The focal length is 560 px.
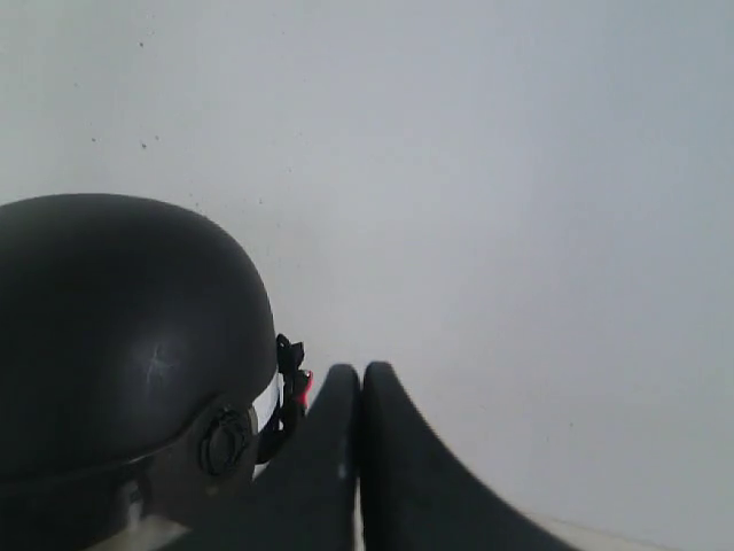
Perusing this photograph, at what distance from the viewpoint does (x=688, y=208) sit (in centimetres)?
56.9

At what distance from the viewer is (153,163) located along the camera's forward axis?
78.2 centimetres

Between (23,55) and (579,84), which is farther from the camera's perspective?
(23,55)

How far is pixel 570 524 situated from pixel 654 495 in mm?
107

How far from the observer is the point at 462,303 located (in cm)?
68.4

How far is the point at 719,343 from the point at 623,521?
0.811ft

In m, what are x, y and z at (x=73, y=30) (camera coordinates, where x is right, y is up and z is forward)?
(-0.394, 0.300, 0.772)

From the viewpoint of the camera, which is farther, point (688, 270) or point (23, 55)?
point (23, 55)

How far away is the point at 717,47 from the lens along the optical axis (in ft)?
1.697

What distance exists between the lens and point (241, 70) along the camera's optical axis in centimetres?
70.2

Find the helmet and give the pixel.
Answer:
(115, 321)

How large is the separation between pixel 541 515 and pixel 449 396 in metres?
0.184

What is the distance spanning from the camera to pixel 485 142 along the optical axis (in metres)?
0.619

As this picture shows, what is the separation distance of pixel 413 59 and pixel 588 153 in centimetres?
21.3

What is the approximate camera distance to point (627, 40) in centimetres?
54.0

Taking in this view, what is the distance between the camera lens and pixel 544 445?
693mm

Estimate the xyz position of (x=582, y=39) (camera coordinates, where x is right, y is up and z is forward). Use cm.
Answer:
(21.0, 20.6, 55.4)
